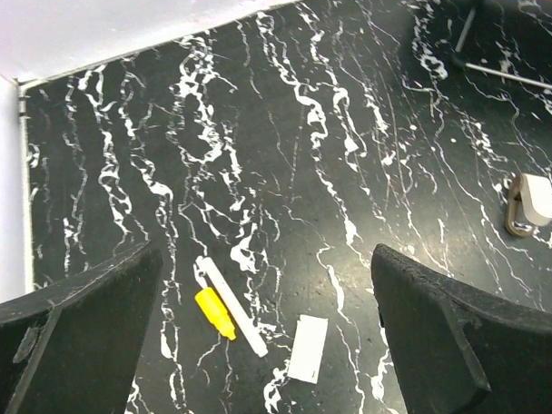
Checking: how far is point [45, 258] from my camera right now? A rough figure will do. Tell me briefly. Along the camera's viewing axis, point [45, 258] is 0.43 m out.
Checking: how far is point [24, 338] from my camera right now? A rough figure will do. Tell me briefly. Along the camera's viewing axis, point [24, 338] is 0.07 m out.
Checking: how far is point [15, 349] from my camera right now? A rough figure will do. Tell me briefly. Along the camera's viewing axis, point [15, 349] is 0.06 m out.
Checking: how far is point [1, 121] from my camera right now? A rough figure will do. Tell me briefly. Along the camera's viewing axis, point [1, 121] is 0.49 m out.
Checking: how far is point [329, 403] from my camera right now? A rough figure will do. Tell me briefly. Along the camera's viewing axis, point [329, 403] is 0.35 m out.
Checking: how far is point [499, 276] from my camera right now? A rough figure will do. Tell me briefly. Along the camera's viewing axis, point [499, 276] is 0.37 m out.
